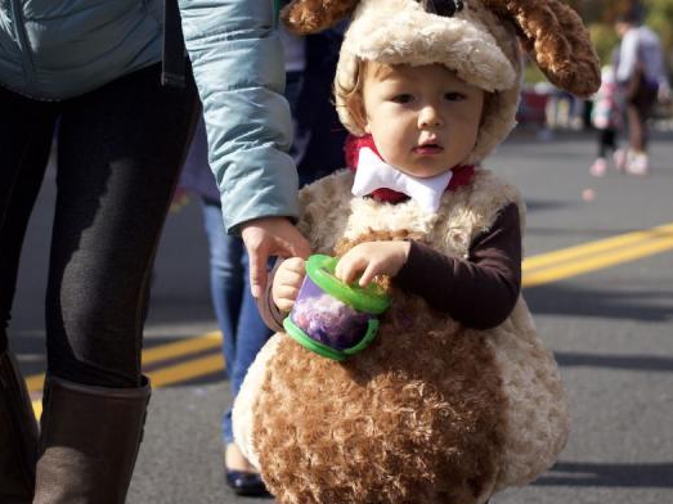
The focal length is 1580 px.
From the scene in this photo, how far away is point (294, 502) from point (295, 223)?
43 centimetres

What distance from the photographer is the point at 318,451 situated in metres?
2.41

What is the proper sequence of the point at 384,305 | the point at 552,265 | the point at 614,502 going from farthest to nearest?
the point at 552,265 → the point at 614,502 → the point at 384,305

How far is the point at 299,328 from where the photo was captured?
236 centimetres

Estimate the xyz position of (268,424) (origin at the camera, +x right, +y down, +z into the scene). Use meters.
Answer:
(-0.11, 0.27, 2.48)

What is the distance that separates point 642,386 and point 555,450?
324 centimetres

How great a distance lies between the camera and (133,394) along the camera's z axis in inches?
105

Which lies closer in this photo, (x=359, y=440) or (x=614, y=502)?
(x=359, y=440)

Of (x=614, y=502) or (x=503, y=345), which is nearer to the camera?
(x=503, y=345)

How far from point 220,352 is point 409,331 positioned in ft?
12.2

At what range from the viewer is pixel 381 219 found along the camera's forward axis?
252 centimetres

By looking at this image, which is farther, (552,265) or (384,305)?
(552,265)

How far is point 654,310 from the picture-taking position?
7453mm

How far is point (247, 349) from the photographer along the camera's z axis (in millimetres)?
3932

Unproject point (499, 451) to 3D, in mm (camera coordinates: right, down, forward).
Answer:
(252, 308, 2460)

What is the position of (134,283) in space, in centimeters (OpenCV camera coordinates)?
(-33, 5, 262)

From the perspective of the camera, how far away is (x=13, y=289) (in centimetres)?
276

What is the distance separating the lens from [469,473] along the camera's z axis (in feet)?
7.99

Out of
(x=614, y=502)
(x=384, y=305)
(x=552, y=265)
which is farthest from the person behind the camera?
(x=552, y=265)

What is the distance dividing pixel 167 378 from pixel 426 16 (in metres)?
3.23

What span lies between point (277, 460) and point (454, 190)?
516 millimetres

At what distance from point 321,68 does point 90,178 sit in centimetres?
141

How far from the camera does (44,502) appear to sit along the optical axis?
103 inches
